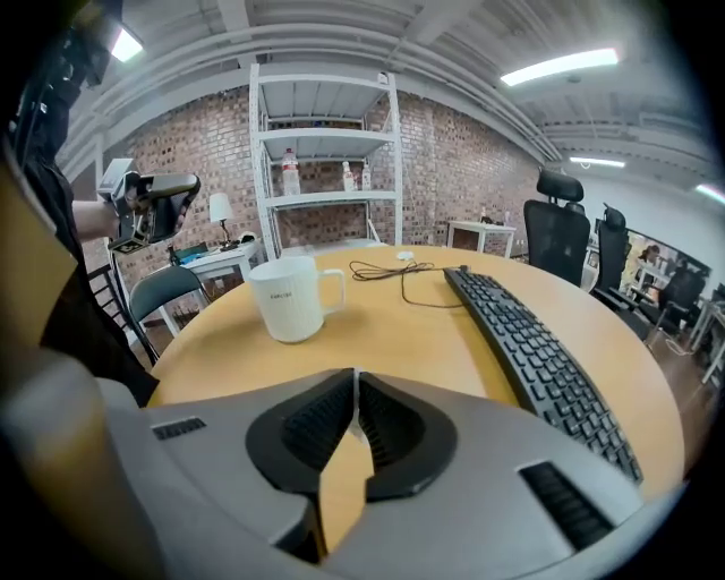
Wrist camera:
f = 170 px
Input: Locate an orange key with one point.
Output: I don't see the orange key anywhere in the frame.
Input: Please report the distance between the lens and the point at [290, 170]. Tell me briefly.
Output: The point at [290, 170] is at a depth of 89.0 cm.
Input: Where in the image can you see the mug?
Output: [292, 297]
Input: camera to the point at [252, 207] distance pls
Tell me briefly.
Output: The camera is separated from the point at [252, 207] by 134.9 cm.
